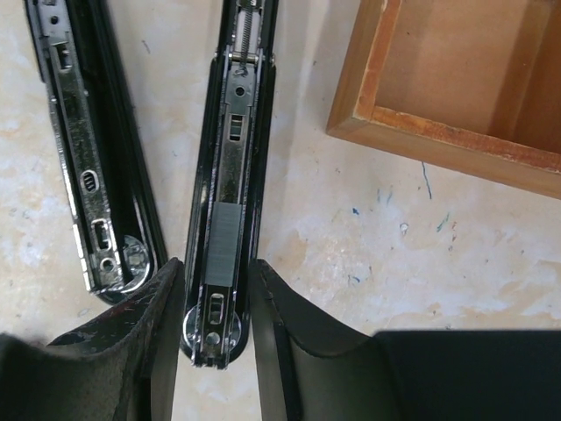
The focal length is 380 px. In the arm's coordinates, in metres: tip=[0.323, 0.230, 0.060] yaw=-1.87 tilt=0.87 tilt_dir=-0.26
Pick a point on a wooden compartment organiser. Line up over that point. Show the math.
Wooden compartment organiser: pixel (467, 96)
Spot straight below the gripper: (220, 261)
Error right in the picture ≈ 0.117 m
Error up in the picture ≈ 0.078 m
Picture right, in the arm's axes = (cos(yaw), sin(yaw)) = (cos(-1.87), sin(-1.87)) = (-0.295, -0.956)
Picture up, in the arm's axes = (-sin(yaw), cos(yaw)) = (0.956, -0.295)
Move = error right * picture right + error up * picture up = 0.117 * (-0.295, -0.956) + 0.078 * (0.956, -0.295) = (0.040, -0.135) m
Goal = tip + move = (0.323, 0.230) + (0.040, -0.135) = (0.363, 0.095) m
Length of the move = sqrt(0.040^2 + (-0.135)^2) = 0.141 m
Already lined up (within 0.02 m)? 0.141 >= 0.02, so no
